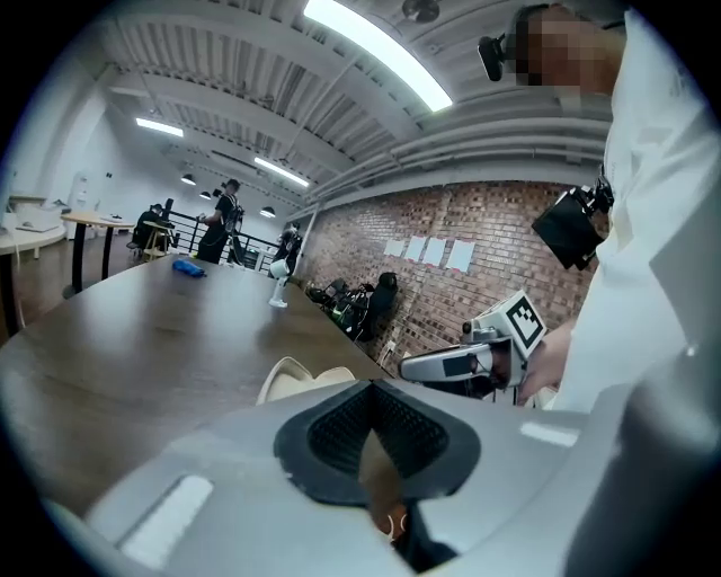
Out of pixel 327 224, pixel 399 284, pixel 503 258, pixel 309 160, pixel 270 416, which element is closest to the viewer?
pixel 270 416

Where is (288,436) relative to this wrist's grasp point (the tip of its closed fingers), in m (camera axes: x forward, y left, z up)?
(-0.062, 0.036, 0.000)

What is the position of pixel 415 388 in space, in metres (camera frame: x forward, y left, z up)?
(0.093, -0.031, -0.058)

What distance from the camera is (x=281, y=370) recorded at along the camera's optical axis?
249 mm

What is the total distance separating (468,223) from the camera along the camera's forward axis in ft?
4.60

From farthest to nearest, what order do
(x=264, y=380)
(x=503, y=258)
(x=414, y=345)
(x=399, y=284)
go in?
1. (x=399, y=284)
2. (x=414, y=345)
3. (x=503, y=258)
4. (x=264, y=380)

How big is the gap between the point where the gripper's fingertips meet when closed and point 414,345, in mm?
1605

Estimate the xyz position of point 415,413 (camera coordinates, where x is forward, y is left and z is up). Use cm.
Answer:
(6.8, -2.4, -5.6)

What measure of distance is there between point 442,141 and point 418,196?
0.72 metres

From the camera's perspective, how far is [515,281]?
1.03 m

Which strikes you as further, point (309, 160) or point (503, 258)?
point (309, 160)

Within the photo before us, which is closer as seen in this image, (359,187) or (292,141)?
(292,141)

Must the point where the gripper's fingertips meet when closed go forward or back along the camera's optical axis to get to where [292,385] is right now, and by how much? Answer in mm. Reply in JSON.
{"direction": "forward", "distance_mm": 145}

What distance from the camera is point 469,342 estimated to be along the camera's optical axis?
0.656 ft

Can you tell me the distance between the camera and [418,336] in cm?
156.1

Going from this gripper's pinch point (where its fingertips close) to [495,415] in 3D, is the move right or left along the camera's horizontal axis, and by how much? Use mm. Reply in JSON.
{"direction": "right", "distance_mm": 49}

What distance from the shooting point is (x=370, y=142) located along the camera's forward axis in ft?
7.03

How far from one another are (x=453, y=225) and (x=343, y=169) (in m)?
2.39

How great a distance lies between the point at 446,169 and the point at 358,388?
8.061 ft

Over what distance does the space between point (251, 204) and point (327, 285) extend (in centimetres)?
384.8

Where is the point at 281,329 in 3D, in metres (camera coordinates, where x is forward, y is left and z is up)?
(0.458, 0.242, -0.109)

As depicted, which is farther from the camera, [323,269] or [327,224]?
[327,224]

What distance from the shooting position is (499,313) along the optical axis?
0.533 ft

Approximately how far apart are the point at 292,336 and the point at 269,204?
564.9 centimetres

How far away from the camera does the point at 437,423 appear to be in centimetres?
5.6

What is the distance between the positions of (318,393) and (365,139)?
124.05 inches

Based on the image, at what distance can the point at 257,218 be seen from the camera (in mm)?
4457
